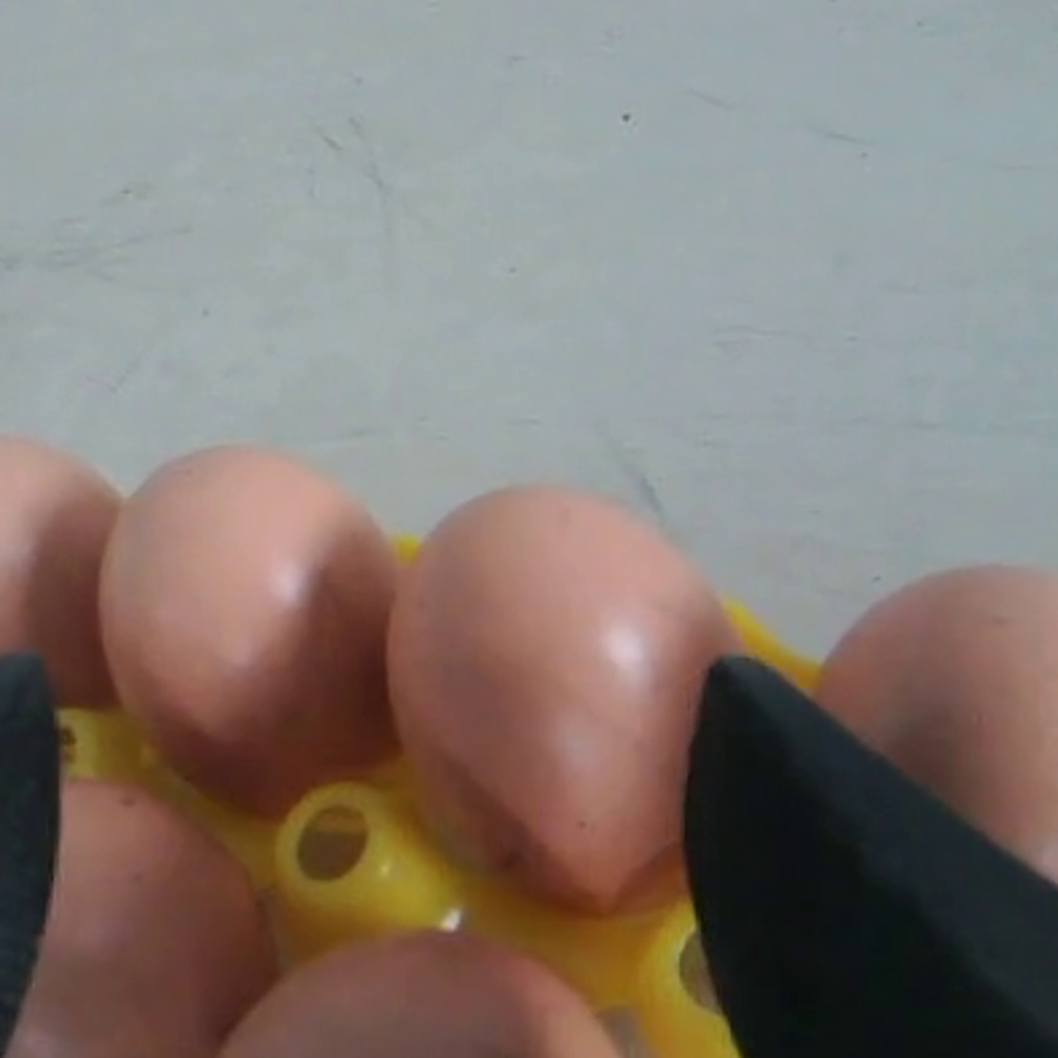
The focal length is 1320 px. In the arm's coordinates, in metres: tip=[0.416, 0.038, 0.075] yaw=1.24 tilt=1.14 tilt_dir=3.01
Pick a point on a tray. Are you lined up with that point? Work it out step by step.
Tray: at (337, 839)
Spot straight below the gripper: (520, 921)
Offset right in the picture ≈ -0.024 m
Offset up in the picture ≈ 0.013 m
Picture right, in the arm's axes = (cos(yaw), sin(yaw)) = (cos(1.24), sin(1.24)) = (0.325, 0.946)
Picture up, in the arm's axes = (-sin(yaw), cos(yaw)) = (-0.946, 0.325)
Move = offset right * picture right + offset up * picture up = -0.024 * (0.325, 0.946) + 0.013 * (-0.946, 0.325) = (-0.020, -0.018) m
New position = tip + move = (0.416, 0.038) + (-0.020, -0.018) = (0.396, 0.020) m
Length of the move = sqrt((-0.020)^2 + (-0.018)^2) = 0.027 m
Lined up (within 0.02 m)? 0.027 >= 0.02, so no
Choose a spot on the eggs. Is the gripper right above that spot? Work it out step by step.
Eggs: at (551, 694)
Spot straight below the gripper: (520, 921)
Offset right in the picture ≈ 0.010 m
Offset up in the picture ≈ 0.016 m
Picture right, in the arm's axes = (cos(yaw), sin(yaw)) = (cos(1.24), sin(1.24)) = (0.325, 0.946)
Picture up, in the arm's axes = (-sin(yaw), cos(yaw)) = (-0.946, 0.325)
Move = offset right * picture right + offset up * picture up = 0.010 * (0.325, 0.946) + 0.016 * (-0.946, 0.325) = (-0.012, 0.015) m
New position = tip + move = (0.416, 0.038) + (-0.012, 0.015) = (0.404, 0.053) m
Length of the move = sqrt((-0.012)^2 + 0.015^2) = 0.019 m
Lined up (within 0.02 m)? 0.019 < 0.02, so yes
